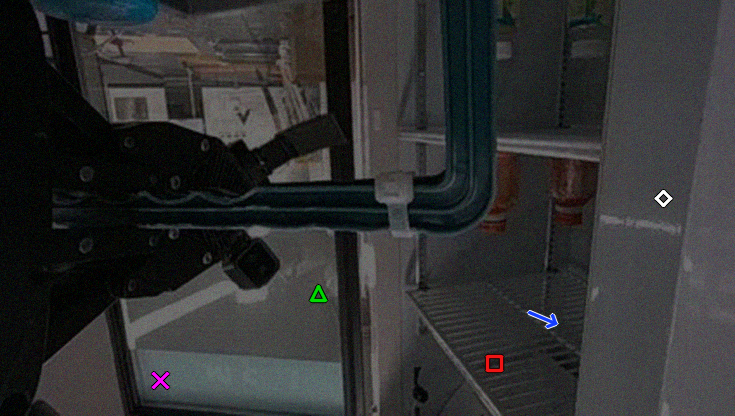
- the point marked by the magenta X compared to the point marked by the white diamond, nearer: the point marked by the white diamond
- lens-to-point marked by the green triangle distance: 28.8 in
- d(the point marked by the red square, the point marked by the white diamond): 15.9 in
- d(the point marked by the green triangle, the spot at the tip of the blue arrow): 16.4 in
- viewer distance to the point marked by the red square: 19.1 in
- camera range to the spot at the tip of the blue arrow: 22.7 in
